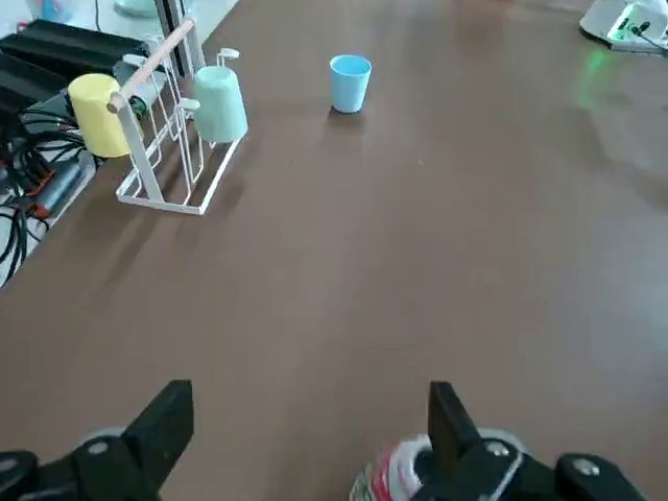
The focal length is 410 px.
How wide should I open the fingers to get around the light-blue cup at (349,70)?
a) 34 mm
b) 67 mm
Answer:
b) 67 mm
